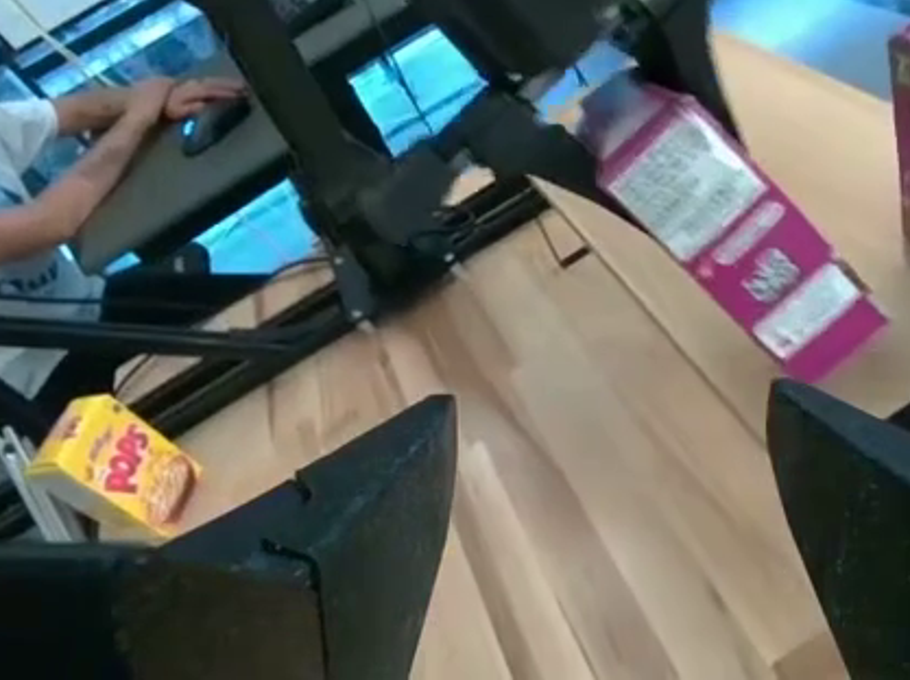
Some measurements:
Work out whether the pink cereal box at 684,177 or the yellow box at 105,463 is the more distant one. yellow box
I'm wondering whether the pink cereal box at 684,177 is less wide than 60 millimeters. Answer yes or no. Yes
